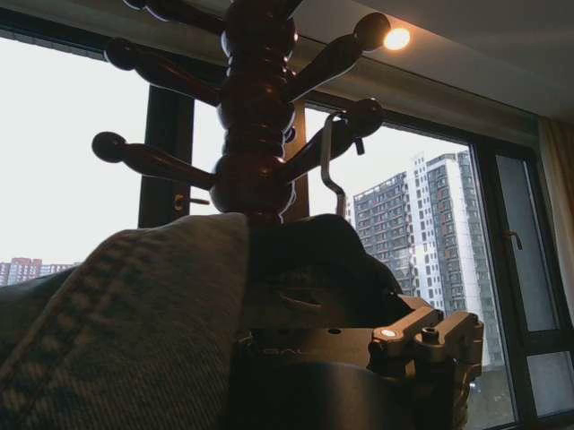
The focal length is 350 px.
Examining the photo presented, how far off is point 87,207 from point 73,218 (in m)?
0.060

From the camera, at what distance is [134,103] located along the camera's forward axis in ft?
4.806

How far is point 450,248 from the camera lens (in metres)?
2.103

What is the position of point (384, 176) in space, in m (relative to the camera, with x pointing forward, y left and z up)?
(2.016, -0.568, 0.236)

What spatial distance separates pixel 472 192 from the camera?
2.288 m

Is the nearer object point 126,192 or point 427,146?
point 126,192

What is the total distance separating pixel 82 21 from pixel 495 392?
274.0 cm

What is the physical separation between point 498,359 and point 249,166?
230.5 cm

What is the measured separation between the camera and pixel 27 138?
1276 mm

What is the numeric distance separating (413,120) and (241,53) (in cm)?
202.4

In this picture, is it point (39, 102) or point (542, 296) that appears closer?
point (39, 102)

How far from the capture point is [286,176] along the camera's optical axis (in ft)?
1.105

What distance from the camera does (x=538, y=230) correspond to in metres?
2.453

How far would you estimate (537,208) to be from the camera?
2491mm

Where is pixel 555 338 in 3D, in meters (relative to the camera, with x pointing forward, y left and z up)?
(2.235, -1.732, -0.780)

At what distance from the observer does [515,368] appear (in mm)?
2014

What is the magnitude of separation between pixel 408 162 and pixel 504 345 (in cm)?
121.7

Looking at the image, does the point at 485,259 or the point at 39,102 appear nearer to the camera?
the point at 39,102

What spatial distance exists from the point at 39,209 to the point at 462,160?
235.3 centimetres

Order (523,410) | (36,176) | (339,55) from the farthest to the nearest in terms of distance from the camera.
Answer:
(523,410) > (36,176) > (339,55)

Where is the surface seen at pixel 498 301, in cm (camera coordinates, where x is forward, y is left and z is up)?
(210.2, -128.3, -51.1)

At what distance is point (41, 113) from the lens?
131.2 cm

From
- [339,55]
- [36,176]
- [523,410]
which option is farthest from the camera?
[523,410]
